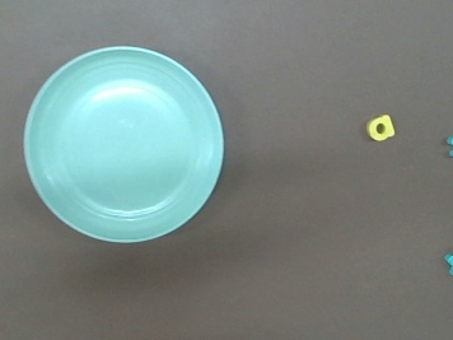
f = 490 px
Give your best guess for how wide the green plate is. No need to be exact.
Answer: About 8 inches.
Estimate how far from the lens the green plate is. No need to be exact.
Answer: About 20 inches.
